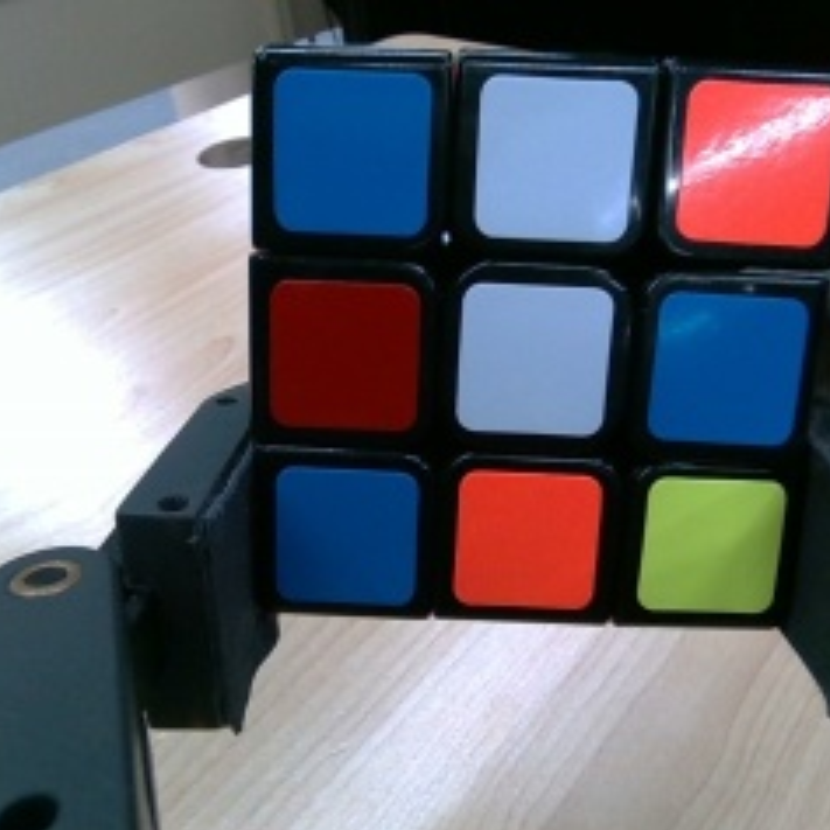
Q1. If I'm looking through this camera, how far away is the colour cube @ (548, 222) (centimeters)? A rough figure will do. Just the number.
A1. 8

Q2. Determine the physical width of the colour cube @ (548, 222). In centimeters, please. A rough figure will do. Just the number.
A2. 6

